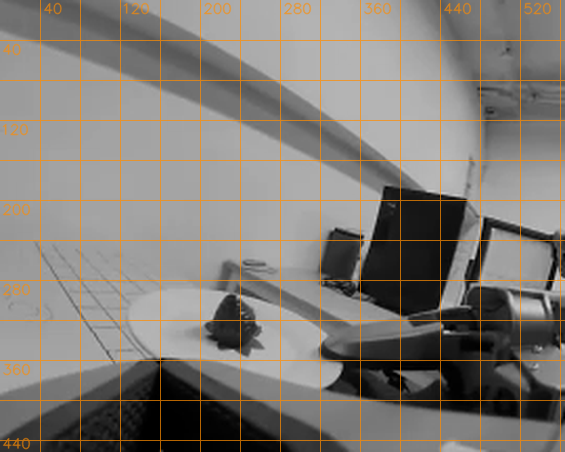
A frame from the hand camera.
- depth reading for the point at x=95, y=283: 0.58 metres
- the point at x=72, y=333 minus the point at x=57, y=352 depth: 0.06 metres
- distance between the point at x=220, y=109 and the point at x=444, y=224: 0.91 metres
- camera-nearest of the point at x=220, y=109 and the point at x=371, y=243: the point at x=220, y=109
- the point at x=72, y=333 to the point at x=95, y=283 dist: 0.21 metres
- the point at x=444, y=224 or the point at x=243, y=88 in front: the point at x=243, y=88
